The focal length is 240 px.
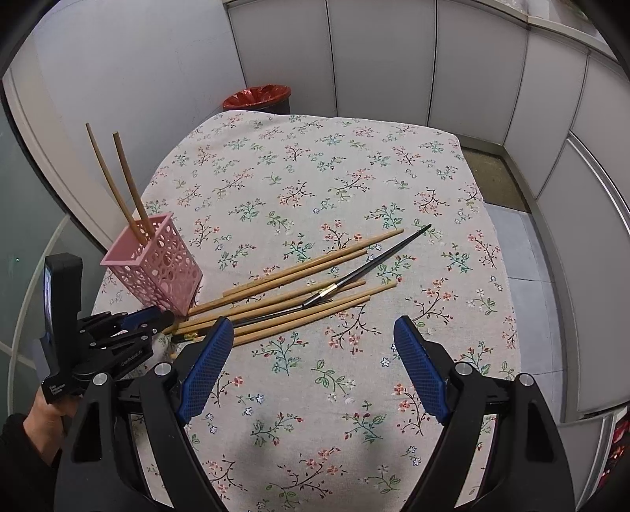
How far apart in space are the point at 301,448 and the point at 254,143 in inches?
20.08

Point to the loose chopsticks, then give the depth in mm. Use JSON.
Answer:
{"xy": [295, 291], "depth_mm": 266}

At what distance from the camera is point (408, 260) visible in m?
0.274

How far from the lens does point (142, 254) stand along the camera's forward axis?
0.190 meters

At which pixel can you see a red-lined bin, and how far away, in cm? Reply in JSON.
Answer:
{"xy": [258, 96], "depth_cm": 80.1}

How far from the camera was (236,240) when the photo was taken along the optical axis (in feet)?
1.051

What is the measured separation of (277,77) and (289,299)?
38.59 inches

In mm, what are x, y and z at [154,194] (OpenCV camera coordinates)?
(-308, -120, 380)

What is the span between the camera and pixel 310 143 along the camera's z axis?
16.82 inches

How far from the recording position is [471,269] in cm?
25.3

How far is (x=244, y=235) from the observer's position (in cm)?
32.2

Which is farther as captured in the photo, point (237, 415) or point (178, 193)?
point (178, 193)

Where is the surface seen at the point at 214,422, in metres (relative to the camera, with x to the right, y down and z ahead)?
(-0.103, 0.169, 0.190)

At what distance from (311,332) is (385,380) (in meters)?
0.090

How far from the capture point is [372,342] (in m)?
0.226

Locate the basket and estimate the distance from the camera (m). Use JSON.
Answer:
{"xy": [157, 268], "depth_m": 0.212}

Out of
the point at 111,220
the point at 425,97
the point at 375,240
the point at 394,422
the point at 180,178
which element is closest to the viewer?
the point at 394,422

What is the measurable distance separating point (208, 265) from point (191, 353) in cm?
24.0

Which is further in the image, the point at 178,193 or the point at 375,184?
the point at 178,193

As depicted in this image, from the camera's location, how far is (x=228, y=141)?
463 mm
